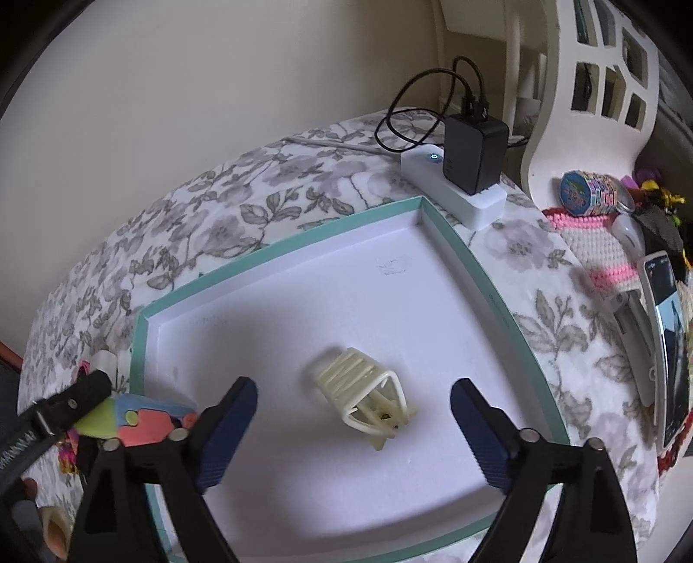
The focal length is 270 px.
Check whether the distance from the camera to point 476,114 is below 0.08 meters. no
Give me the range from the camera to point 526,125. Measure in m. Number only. 0.363
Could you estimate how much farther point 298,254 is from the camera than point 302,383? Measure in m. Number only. 0.043
